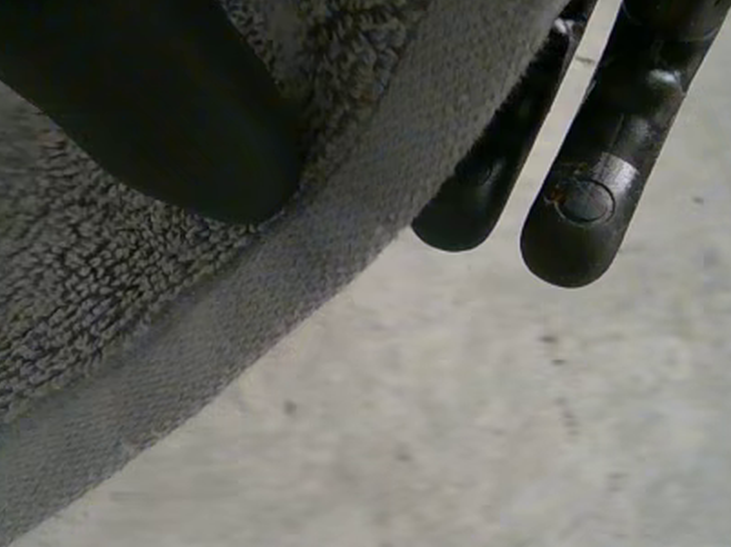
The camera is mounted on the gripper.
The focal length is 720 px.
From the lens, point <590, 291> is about 0.730 m away.
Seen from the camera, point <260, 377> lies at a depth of 0.602 m.
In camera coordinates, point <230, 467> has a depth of 0.581 m.
